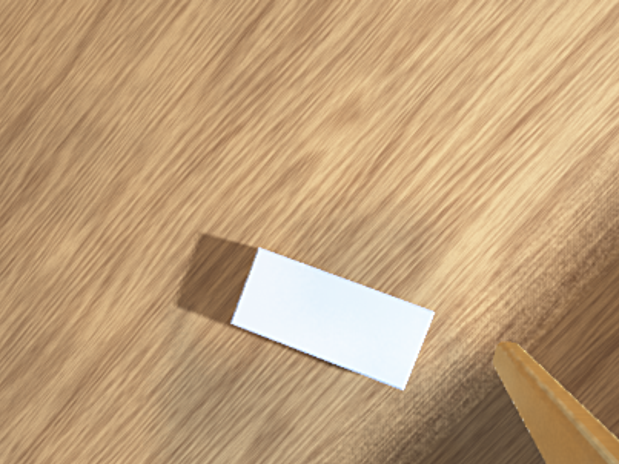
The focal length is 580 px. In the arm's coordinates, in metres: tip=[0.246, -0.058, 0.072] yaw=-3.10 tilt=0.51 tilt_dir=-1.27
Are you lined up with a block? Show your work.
Block: at (332, 318)
Going straight down, the gripper lands at: (283, 315)
Error right in the image ≈ 0.019 m
Error up in the image ≈ -0.001 m
Image right, in the arm's axes = (cos(yaw), sin(yaw)) = (cos(-3.10), sin(-3.10)) = (-0.999, -0.042)
Image up, in the arm's axes = (-sin(yaw), cos(yaw)) = (0.042, -0.999)
Move = error right × image right + error up × image up = 0.019 × (-0.999, -0.042) + (-0.001) × (0.042, -0.999) = (-0.019, 0.000) m
New position = tip + move = (0.246, -0.058) + (-0.019, 0.000) = (0.227, -0.058) m
Length of the move = √((-0.019)² + 0.000²) = 0.019 m
Lined up (within 0.02 m)? 0.019 < 0.02, so yes
